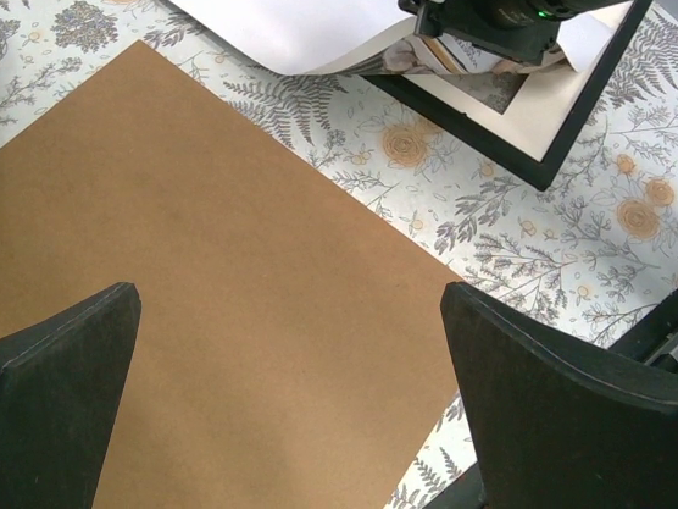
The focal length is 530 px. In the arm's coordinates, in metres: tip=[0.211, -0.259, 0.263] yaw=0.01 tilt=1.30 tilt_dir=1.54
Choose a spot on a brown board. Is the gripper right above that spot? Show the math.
Brown board: pixel (289, 392)
Going straight down, the gripper lands at: (256, 390)
Offset right in the image: about 0.024 m
Offset up in the image: about -0.001 m
Image right, in the arm's axes = (cos(yaw), sin(yaw)) = (cos(0.01), sin(0.01)) = (1.000, 0.010)
Image up, in the arm's axes = (-sin(yaw), cos(yaw)) = (-0.010, 1.000)
Move = offset right * image right + offset up * image up = 0.024 * (1.000, 0.010) + (-0.001) * (-0.010, 1.000) = (0.024, -0.001) m
New position = tip + move = (0.211, -0.259) + (0.024, -0.001) = (0.235, -0.260) m
Length of the move = sqrt(0.024^2 + (-0.001)^2) = 0.024 m
Lined up (within 0.02 m)? 0.024 >= 0.02, so no
